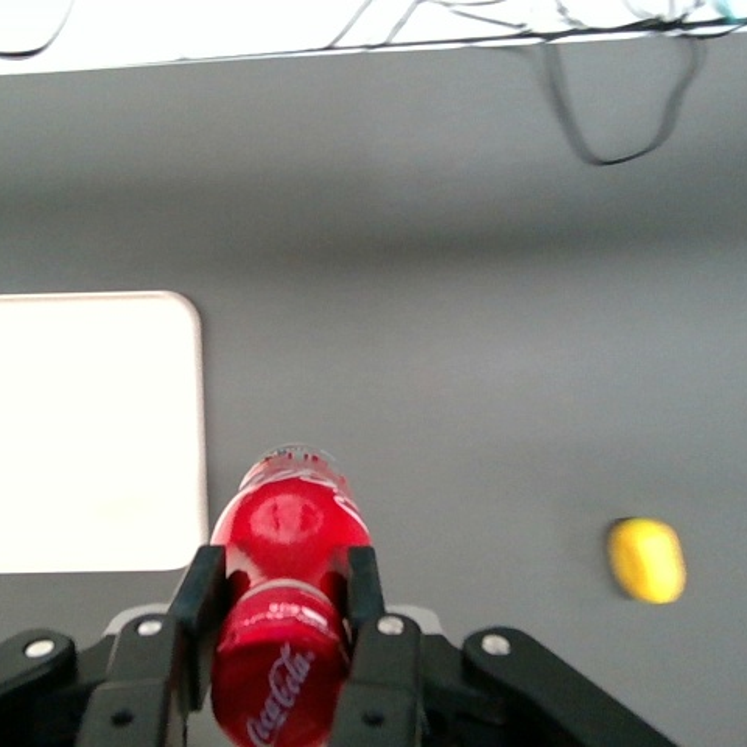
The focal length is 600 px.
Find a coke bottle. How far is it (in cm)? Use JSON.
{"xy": [287, 599], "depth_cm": 11.6}
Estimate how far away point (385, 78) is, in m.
0.559
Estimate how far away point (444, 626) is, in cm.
58.8
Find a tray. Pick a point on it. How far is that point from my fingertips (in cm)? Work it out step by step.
Where the fingertips would meet: at (277, 580), depth ≈ 15.5 cm
Tray: at (5, 434), depth ≈ 56.6 cm
Ahead = object depth - fingertip depth = 56.6 - 15.5 = 41.1 cm
Right of the fingertips ≈ -28.4 cm
Down from the fingertips ≈ 0.4 cm
Straight-line distance = √(ahead² + right² + down²) = √(41.1² + (-28.4)² + 0.4²) = 50.0 cm
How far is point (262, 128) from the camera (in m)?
0.559
